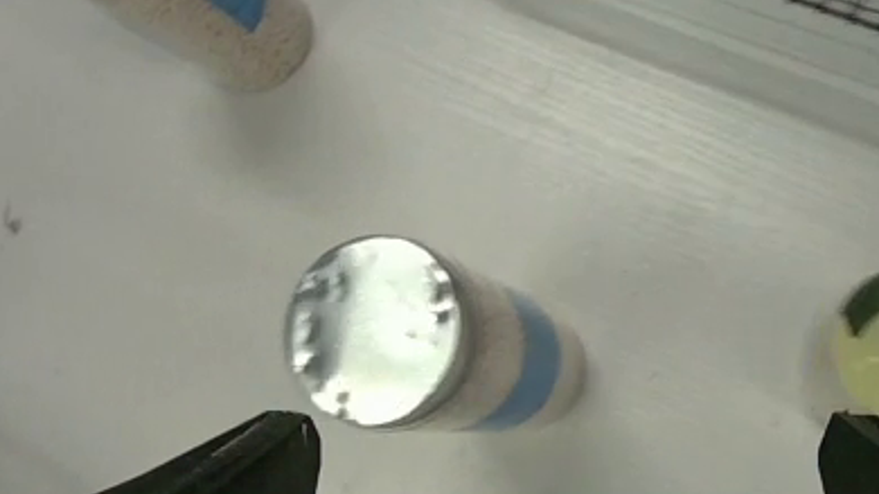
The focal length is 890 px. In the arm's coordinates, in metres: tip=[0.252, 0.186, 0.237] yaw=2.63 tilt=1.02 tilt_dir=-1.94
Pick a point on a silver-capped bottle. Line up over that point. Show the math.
Silver-capped bottle: pixel (400, 334)
Where the gripper would land: (706, 437)
Error right in the image: about -0.073 m
Error up in the image: about 0.029 m
Image right, in the arm's axes = (cos(yaw), sin(yaw)) = (cos(2.63), sin(2.63)) = (-0.872, 0.490)
Image up, in the arm's axes = (-sin(yaw), cos(yaw)) = (-0.490, -0.872)
Move = error right * image right + error up * image up = -0.073 * (-0.872, 0.490) + 0.029 * (-0.490, -0.872) = (0.049, -0.061) m
New position = tip + move = (0.252, 0.186) + (0.049, -0.061) = (0.301, 0.125) m
Distance to move = sqrt(0.049^2 + (-0.061)^2) = 0.078 m
Lined up to begin with (within 0.02 m)? 0.078 >= 0.02, so no
